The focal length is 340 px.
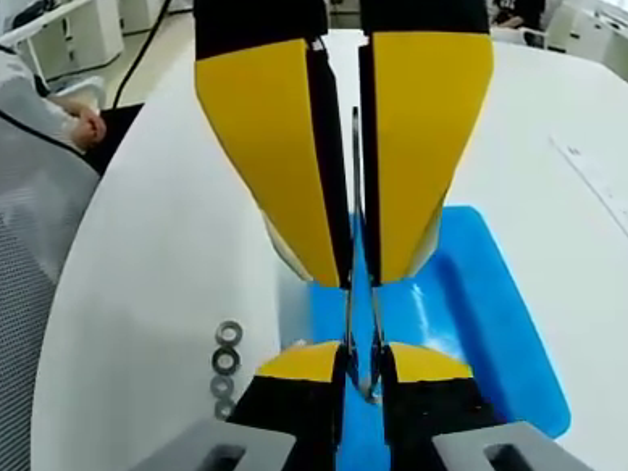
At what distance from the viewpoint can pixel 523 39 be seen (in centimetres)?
156.2

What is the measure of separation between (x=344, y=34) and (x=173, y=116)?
429 millimetres

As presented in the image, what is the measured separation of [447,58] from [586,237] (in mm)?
328

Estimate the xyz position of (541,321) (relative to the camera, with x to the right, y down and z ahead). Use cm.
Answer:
(16.9, 7.2, 21.3)

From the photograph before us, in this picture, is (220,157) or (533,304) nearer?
(533,304)

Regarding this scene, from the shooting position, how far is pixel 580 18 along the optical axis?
2.04 metres

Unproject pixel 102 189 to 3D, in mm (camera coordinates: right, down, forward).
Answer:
(-234, -41, 320)

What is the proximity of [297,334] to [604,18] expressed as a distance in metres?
3.61

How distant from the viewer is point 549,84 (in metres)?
0.50

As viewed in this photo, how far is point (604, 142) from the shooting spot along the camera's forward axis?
14.60 inches

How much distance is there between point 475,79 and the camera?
0.155 ft

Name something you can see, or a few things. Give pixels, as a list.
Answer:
- tweezers [355,184]

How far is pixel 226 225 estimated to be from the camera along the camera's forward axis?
0.29 metres

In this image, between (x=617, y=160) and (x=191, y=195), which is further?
(x=617, y=160)

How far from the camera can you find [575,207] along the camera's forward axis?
28.8 centimetres

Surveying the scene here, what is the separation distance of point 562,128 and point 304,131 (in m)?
0.52

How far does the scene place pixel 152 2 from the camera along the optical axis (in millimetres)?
3044
